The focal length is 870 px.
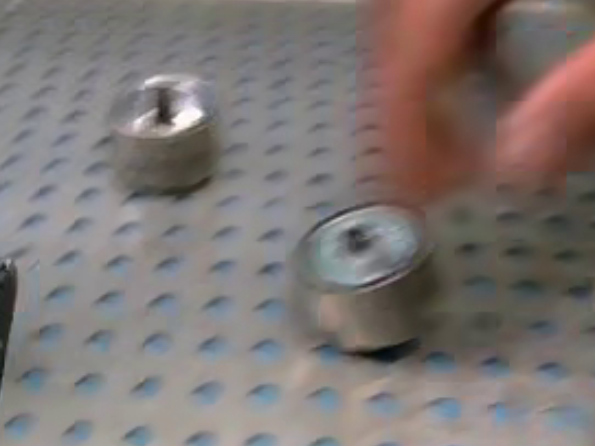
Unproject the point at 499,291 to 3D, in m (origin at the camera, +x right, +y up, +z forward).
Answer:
(0.054, -0.019, 0.242)

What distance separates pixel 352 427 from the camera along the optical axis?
204mm

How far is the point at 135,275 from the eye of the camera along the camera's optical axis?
236 mm

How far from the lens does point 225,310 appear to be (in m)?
0.228

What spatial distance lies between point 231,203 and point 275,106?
0.188ft

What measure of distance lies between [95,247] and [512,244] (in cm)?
12.0

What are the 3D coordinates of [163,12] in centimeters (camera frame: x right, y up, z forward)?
(-5.6, 8.8, 35.8)

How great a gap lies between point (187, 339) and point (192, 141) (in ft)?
0.224

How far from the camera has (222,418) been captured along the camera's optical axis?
20.3cm

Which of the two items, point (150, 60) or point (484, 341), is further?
point (150, 60)

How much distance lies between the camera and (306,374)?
0.706 feet

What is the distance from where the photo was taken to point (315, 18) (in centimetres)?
35.9

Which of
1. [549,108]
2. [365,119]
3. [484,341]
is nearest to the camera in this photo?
[549,108]

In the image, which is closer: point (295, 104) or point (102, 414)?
point (102, 414)

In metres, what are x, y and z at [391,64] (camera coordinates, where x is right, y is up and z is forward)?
(0.020, 0.035, 0.193)

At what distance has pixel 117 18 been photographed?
0.351m

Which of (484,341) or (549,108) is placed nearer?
(549,108)

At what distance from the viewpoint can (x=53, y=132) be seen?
28.6 centimetres

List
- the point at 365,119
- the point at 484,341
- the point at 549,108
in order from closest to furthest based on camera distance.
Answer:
the point at 549,108
the point at 484,341
the point at 365,119

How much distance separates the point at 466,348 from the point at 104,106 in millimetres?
152

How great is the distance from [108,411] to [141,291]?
40 millimetres

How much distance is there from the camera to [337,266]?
0.739ft
